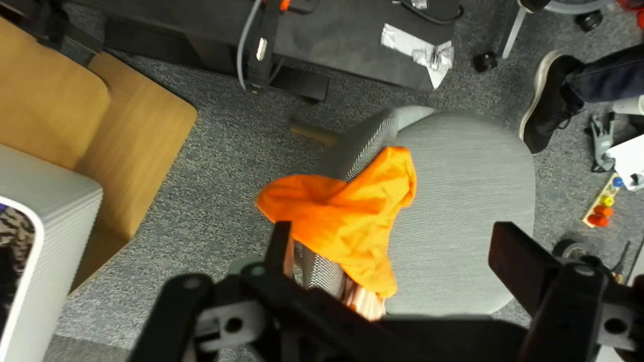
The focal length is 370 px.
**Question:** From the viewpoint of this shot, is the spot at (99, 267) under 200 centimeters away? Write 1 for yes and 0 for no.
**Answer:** 1

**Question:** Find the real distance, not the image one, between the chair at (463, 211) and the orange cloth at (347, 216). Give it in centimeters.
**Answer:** about 43.7 centimeters

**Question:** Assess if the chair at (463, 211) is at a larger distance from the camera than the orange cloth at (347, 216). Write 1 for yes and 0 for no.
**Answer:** 1

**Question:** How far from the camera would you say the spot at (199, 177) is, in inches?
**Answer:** about 44.6 inches

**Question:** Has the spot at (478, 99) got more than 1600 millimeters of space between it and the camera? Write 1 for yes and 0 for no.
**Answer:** 0

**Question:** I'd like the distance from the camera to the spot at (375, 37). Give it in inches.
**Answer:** about 14.9 inches

